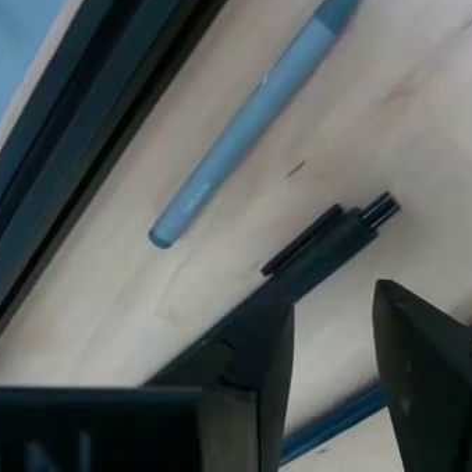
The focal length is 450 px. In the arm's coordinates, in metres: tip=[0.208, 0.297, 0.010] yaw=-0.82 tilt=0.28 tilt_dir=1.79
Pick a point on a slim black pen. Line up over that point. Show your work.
Slim black pen: pixel (332, 236)
Going straight down, the gripper lands at: (346, 281)
Offset right in the image ≈ -0.003 m
Offset up in the image ≈ 0.014 m
Image right, in the arm's axes = (cos(yaw), sin(yaw)) = (cos(-0.82), sin(-0.82)) = (0.682, -0.731)
Image up, in the arm's axes = (-sin(yaw), cos(yaw)) = (0.731, 0.682)
Move = offset right * image right + offset up * image up = -0.003 * (0.682, -0.731) + 0.014 * (0.731, 0.682) = (0.008, 0.012) m
Target = tip + move = (0.208, 0.297) + (0.008, 0.012) = (0.216, 0.309) m
Distance to move = sqrt(0.008^2 + 0.012^2) = 0.014 m
Lined up before moving (within 0.02 m)? 0.014 < 0.02, so yes
